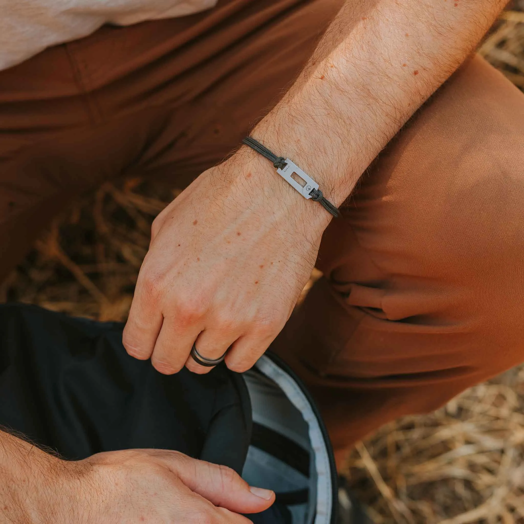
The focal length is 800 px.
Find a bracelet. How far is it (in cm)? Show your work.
Pixel: (293, 176)
Edges: (246, 136), (338, 214)
Size in pixels = √((338 - 246)² + (214 - 136)²) = 121 px
Physical size ≈ 6.9 cm
Depth = focal length × physical size / size in pixels = 800 × 6.9 / 121 = 45.6 cm
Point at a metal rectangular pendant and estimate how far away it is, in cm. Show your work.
Pixel: (297, 178)
Edges: (284, 167), (311, 190)
Size in pixels = √((311 - 284)² + (190 - 167)²) = 35 px
Physical size ≈ 2.1 cm
Depth = focal length × physical size / size in pixels = 800 × 2.1 / 35 = 48.0 cm
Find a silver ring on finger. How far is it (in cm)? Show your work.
Pixel: (205, 360)
Edges: (191, 355), (222, 361)
Size in pixels = √((222 - 191)² + (361 - 355)²) = 32 px
Physical size ≈ 1.8 cm
Depth = focal length × physical size / size in pixels = 800 × 1.8 / 32 = 45.0 cm
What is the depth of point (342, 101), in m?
0.463
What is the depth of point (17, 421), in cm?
44.0
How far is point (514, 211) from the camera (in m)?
0.438
